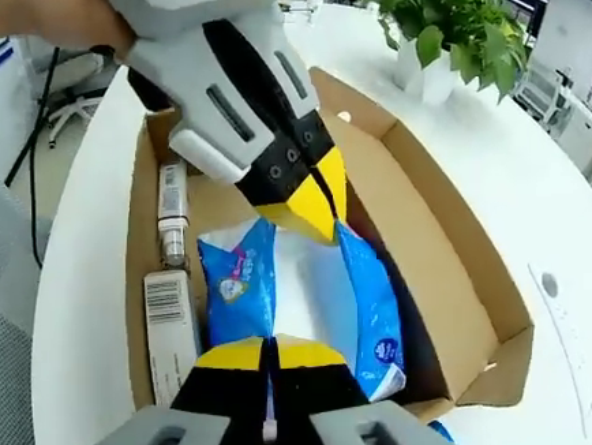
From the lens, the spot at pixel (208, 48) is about 9.1 cm away.
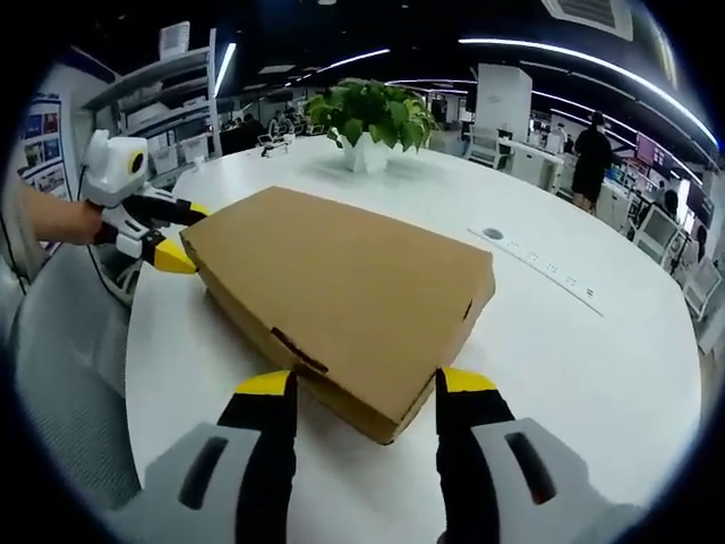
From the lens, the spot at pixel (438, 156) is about 93.9 cm away.
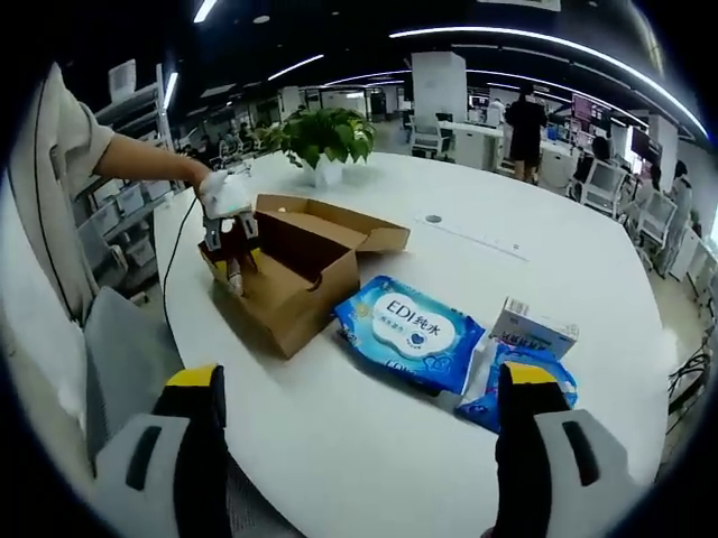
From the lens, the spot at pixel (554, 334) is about 20.4 cm away.
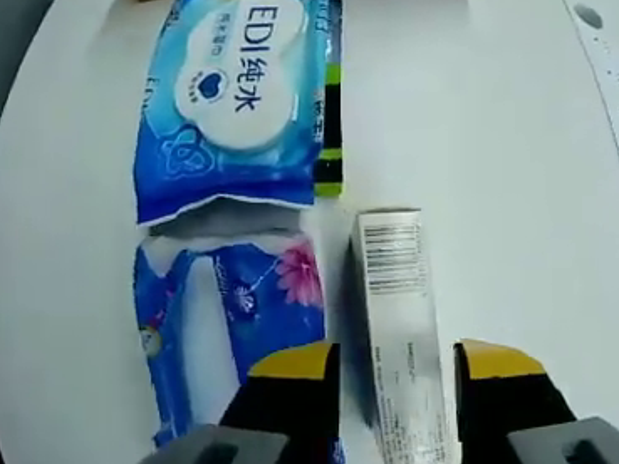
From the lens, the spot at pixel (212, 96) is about 18.2 cm away.
